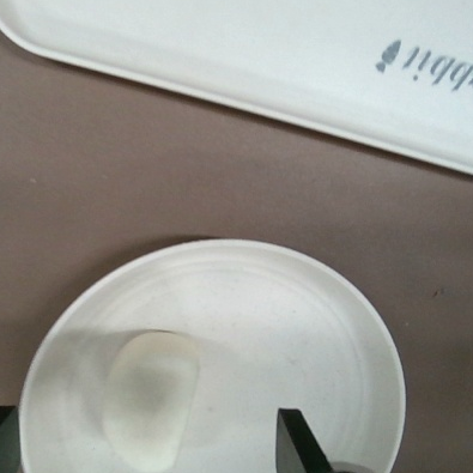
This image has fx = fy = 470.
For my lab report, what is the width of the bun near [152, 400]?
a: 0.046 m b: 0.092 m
a
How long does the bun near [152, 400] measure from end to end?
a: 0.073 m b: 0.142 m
a
